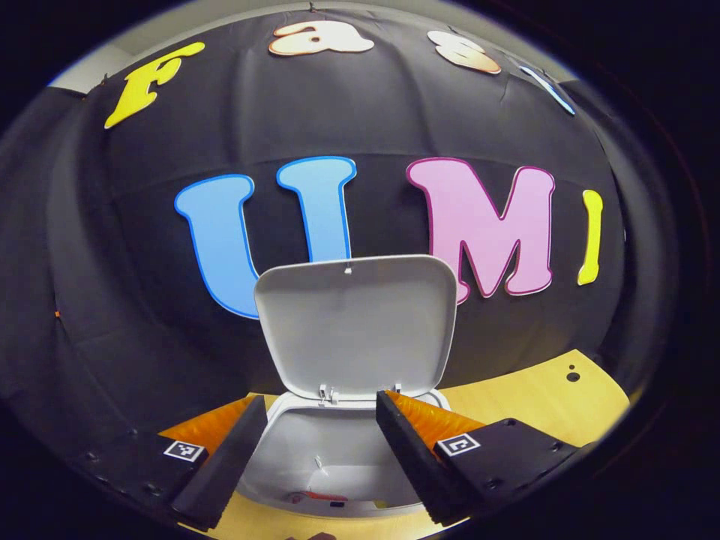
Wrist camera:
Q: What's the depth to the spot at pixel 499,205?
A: 39.4 centimetres
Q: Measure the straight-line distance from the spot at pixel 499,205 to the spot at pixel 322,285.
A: 38.9 centimetres
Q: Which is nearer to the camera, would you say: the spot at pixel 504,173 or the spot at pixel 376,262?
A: The spot at pixel 376,262
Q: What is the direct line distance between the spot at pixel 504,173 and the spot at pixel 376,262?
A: 39.0 centimetres
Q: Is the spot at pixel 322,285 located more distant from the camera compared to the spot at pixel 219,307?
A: Nope
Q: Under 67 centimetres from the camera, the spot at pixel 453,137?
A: Yep
